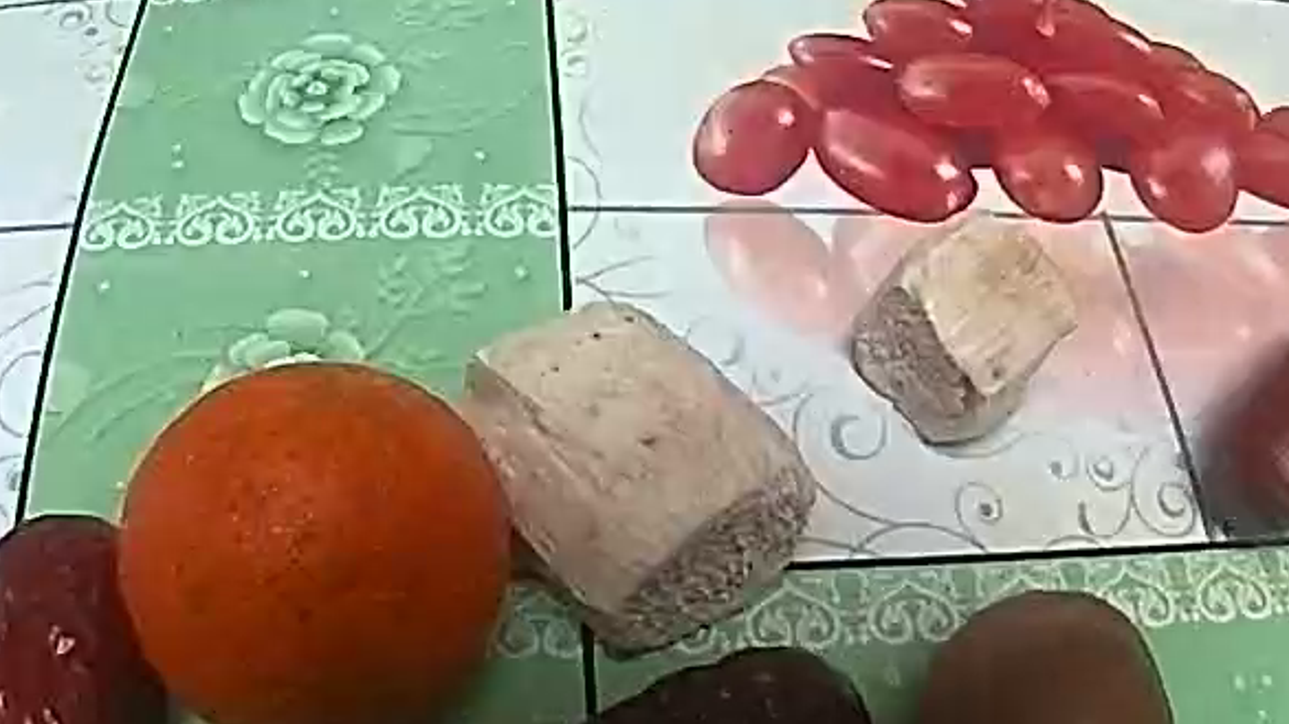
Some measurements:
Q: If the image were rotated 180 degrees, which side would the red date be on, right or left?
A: Right
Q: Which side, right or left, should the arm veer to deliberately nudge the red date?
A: Left
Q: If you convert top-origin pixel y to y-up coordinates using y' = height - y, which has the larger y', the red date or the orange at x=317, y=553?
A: The orange
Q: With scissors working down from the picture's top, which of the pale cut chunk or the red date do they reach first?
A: The pale cut chunk
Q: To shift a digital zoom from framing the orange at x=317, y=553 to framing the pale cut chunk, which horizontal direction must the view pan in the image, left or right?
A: Right
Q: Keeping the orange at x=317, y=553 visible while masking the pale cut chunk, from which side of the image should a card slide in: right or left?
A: Right
